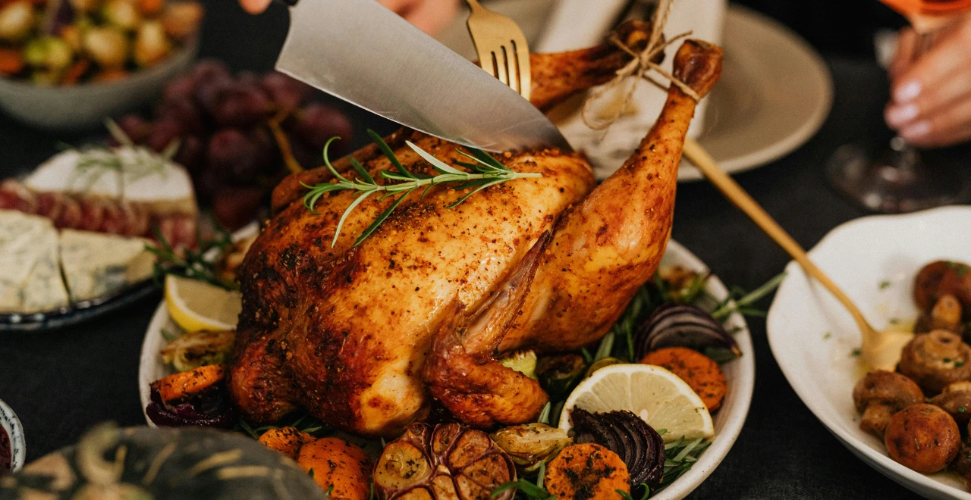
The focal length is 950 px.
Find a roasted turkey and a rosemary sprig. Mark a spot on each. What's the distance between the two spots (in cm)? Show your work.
Roasted turkey: pixel (457, 270), depth ≈ 42.6 cm
Rosemary sprig: pixel (409, 181), depth ≈ 44.7 cm
Gap across the image ≈ 4.8 cm
Depth gap = 44.7 - 42.6 = 2.1 cm
Total distance = √(gap across the image² + depth gap²) = √(4.8² + 2.1²) = 5.2 cm
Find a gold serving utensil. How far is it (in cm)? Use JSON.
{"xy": [873, 339], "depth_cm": 50.8}
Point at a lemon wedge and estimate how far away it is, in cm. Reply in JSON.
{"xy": [643, 399], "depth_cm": 45.2}
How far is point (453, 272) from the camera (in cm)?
42.5
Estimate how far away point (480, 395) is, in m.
0.42
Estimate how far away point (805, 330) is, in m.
0.51
